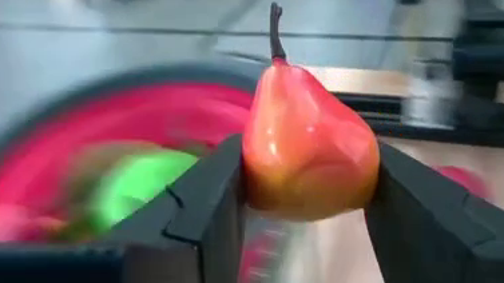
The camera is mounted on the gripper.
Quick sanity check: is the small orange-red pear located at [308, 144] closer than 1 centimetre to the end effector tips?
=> no
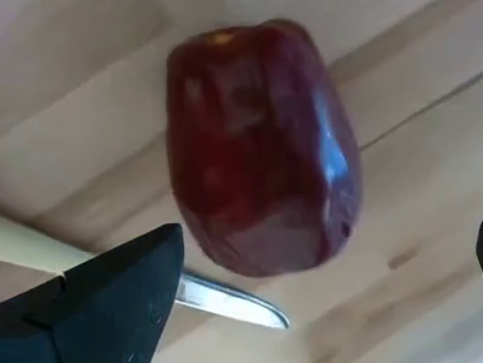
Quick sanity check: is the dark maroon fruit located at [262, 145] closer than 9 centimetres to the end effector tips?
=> yes
